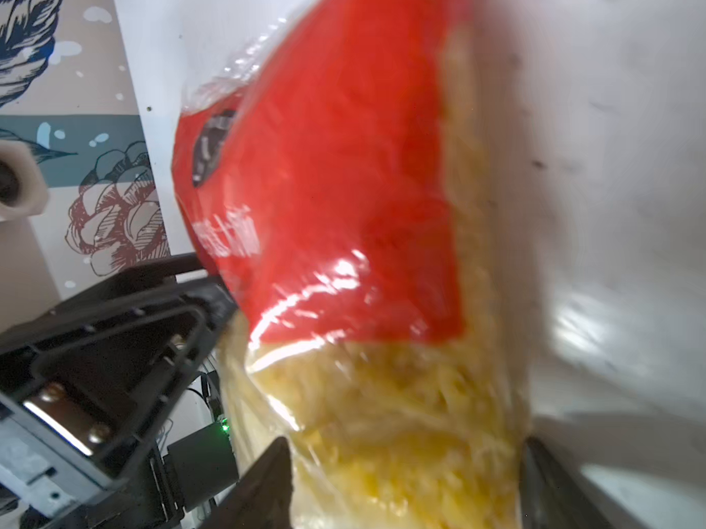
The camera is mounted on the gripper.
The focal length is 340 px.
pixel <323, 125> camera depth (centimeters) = 7.4
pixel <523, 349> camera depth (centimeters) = 8.7
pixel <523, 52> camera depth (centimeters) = 6.5
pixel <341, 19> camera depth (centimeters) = 7.1
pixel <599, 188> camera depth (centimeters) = 6.2
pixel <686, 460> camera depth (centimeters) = 6.1
